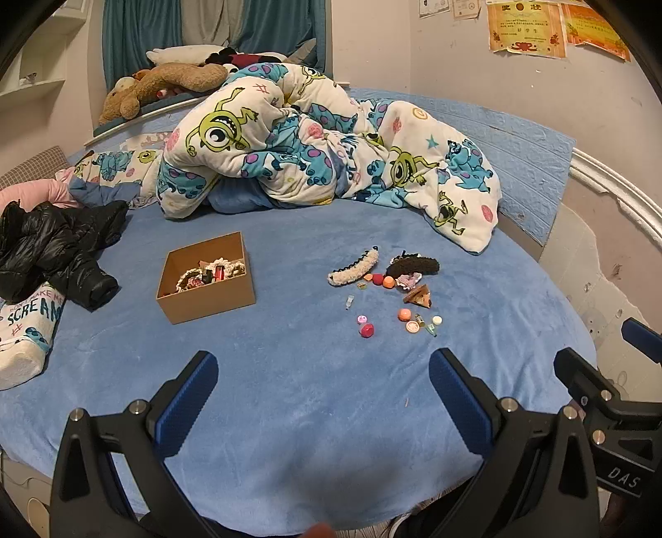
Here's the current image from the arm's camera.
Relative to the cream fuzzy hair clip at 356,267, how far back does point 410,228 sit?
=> 16.4 centimeters
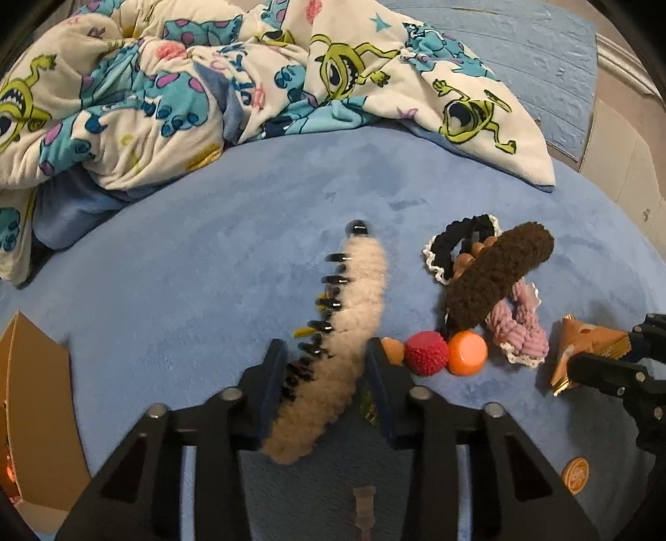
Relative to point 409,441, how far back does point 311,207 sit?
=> 17.1 centimeters
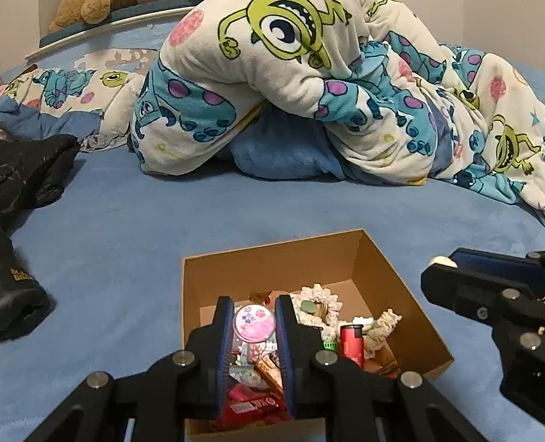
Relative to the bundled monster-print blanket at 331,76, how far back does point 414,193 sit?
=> 7.1 centimeters
